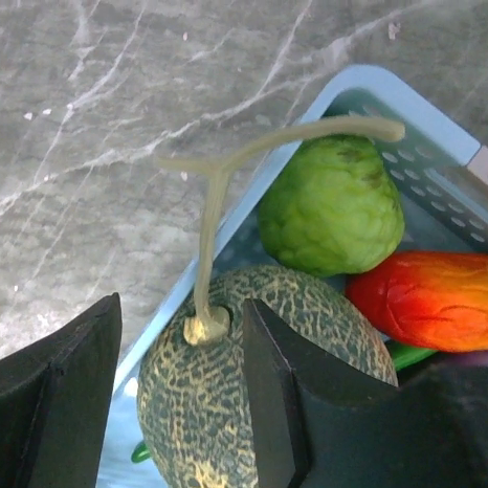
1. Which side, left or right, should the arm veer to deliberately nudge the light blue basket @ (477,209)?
Right
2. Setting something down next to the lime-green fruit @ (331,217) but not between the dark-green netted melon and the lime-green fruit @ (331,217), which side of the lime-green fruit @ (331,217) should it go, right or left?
Right
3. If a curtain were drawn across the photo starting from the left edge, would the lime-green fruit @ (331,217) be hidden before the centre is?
No
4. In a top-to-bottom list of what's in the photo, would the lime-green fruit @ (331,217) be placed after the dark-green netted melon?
No
